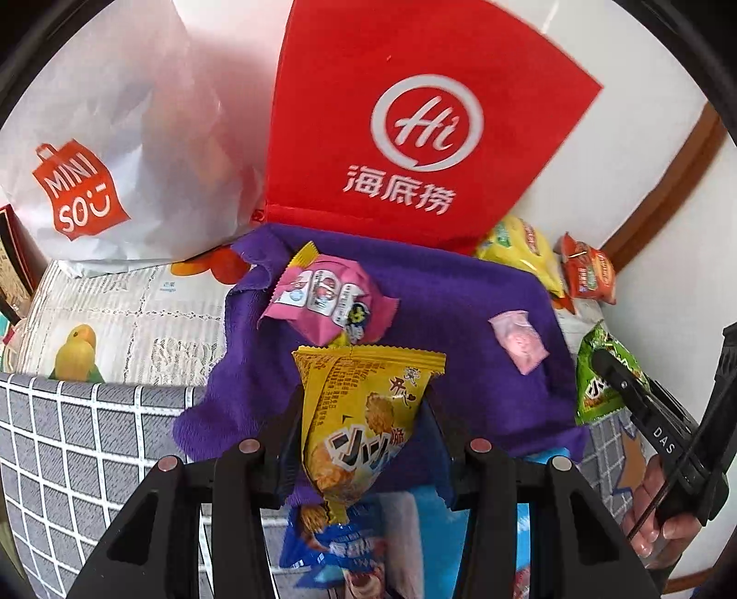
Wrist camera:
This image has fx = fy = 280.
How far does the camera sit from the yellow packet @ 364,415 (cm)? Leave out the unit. 8.9
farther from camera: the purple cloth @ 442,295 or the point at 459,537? purple cloth @ 442,295
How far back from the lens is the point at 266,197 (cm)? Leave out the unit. 22.0
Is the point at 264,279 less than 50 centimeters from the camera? Yes.
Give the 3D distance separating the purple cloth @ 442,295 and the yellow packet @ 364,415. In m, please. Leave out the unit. 0.222
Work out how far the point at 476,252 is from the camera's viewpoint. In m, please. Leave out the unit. 0.304
